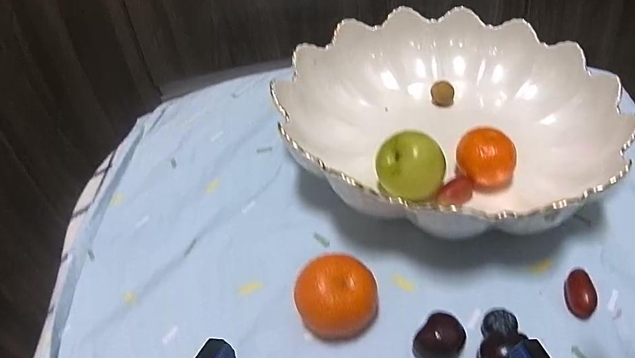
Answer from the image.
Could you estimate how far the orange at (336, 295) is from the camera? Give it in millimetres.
The orange at (336, 295) sits about 218 mm away.
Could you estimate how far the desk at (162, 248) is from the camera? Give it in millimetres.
The desk at (162, 248) sits about 283 mm away.
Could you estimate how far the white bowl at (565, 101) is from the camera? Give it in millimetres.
The white bowl at (565, 101) sits about 334 mm away.
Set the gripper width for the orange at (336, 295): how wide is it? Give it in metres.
Something like 0.046 m.
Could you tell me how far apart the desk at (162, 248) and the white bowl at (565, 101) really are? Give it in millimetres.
It comes to 365 mm.
